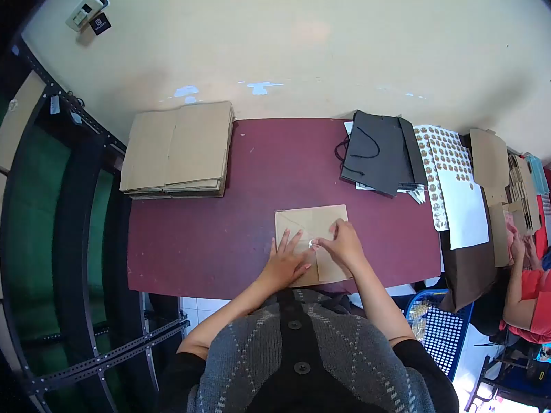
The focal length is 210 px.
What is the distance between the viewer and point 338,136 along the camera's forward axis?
2.434 feet

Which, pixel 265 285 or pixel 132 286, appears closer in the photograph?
pixel 265 285

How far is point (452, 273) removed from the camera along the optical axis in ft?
1.830

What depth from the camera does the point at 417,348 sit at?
0.903 ft

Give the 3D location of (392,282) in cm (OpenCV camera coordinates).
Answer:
(40.2, 26.5, 61.9)

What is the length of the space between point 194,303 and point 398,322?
1.347 metres

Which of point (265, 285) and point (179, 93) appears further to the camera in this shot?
point (179, 93)

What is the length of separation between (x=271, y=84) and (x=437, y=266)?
2.908ft

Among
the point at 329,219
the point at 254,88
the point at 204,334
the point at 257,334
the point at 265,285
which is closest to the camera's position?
the point at 257,334

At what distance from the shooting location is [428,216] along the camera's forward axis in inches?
25.44

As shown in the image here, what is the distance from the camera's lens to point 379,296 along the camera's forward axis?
371mm

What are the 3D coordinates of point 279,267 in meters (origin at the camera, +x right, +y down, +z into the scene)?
(0.008, 0.148, 0.496)

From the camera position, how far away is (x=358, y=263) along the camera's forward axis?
416 millimetres

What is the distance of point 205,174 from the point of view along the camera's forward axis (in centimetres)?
57.6

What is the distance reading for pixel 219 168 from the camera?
0.574m

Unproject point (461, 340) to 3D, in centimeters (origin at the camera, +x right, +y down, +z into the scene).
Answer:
(81.6, 60.7, 51.2)

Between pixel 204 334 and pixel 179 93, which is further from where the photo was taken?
pixel 179 93

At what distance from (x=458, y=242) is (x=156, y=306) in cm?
179.0

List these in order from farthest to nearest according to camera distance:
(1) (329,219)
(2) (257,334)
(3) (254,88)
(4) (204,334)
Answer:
(3) (254,88)
(1) (329,219)
(4) (204,334)
(2) (257,334)

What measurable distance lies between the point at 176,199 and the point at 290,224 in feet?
1.406

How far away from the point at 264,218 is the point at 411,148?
0.607 meters

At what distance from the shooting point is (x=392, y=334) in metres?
0.337

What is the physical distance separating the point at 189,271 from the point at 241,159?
0.422 metres
